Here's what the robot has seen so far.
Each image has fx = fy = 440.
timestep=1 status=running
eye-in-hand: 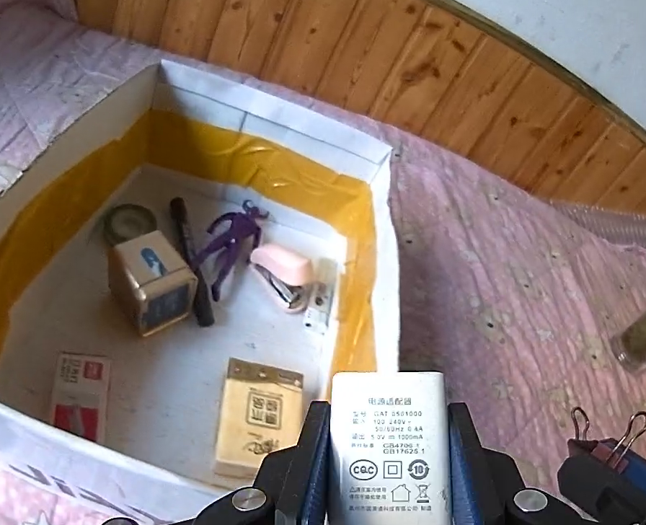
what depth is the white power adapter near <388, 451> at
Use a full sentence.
The camera is separated from the white power adapter near <388, 451> by 9.7cm.
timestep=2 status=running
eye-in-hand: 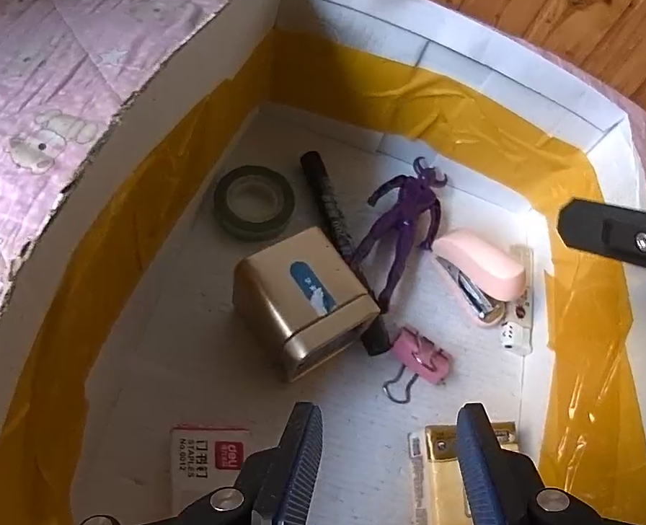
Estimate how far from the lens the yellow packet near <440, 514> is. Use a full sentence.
The distance between the lens and the yellow packet near <440, 514> is 17.1cm.
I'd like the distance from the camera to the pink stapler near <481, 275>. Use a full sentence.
Looking through the camera, the pink stapler near <481, 275> is about 23.8cm away.
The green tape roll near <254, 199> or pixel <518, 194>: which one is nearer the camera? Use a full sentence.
Comparing the green tape roll near <254, 199> and pixel <518, 194>, the smaller distance from the camera belongs to the green tape roll near <254, 199>.
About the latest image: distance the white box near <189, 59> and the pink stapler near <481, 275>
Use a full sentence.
The white box near <189, 59> and the pink stapler near <481, 275> sit about 18.5cm from each other.
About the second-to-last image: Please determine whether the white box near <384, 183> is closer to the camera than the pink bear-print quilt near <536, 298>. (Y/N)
Y.
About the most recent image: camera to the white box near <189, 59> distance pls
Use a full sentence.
Along the camera's viewing axis, the white box near <189, 59> is 15.4cm out.
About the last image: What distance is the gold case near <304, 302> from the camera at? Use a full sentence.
The depth of the gold case near <304, 302> is 18.8cm.
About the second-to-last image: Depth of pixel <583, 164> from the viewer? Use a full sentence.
Looking through the camera, pixel <583, 164> is about 67.9cm away.
